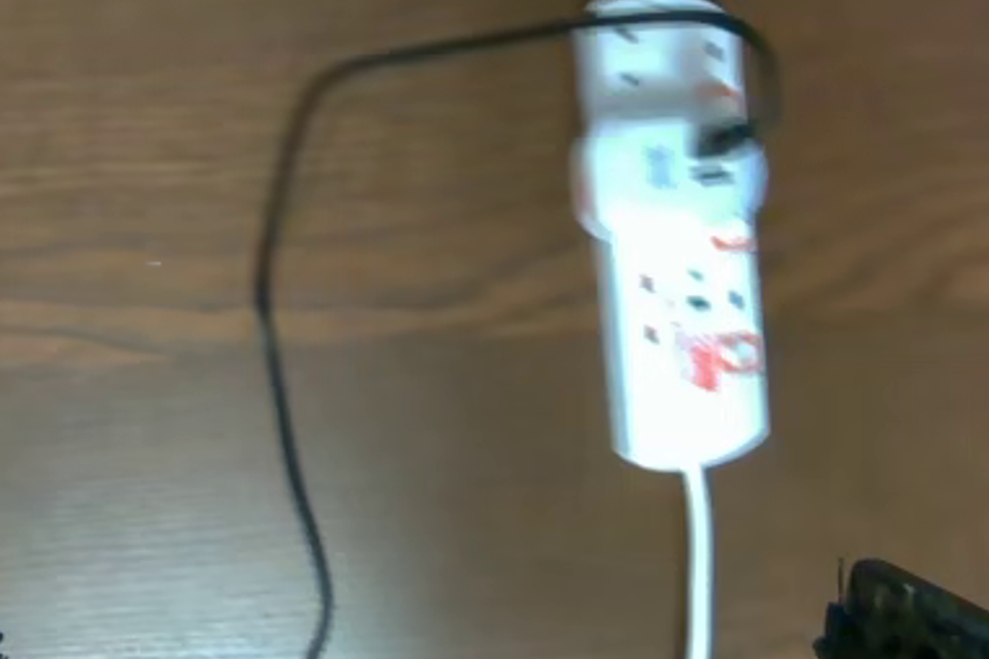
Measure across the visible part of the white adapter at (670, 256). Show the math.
Real span ≈ 19.2 cm
Endpoints: (668, 24), (672, 468)
Apparent span = √((672 − 668)² + (468 − 24)²) = 444 px
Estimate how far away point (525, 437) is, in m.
0.390
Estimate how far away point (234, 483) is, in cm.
38.2
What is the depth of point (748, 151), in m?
0.333
